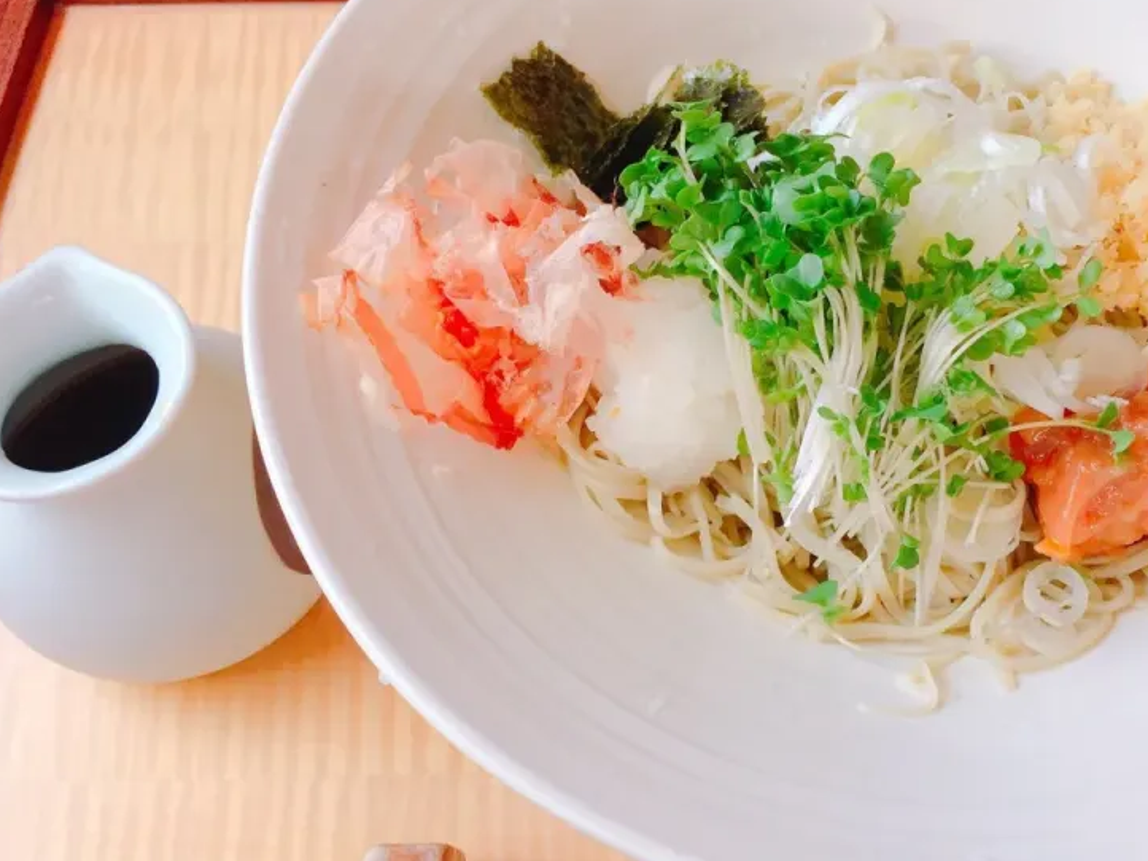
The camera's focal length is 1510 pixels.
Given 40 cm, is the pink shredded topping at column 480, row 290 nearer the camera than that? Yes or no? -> Yes
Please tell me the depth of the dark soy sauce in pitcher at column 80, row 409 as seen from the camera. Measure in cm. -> 28.3 cm
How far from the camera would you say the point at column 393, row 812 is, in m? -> 0.294 m
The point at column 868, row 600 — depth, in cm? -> 29.5 cm
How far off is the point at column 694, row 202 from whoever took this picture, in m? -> 0.280 m
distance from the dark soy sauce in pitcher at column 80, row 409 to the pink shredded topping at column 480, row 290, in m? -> 0.079 m
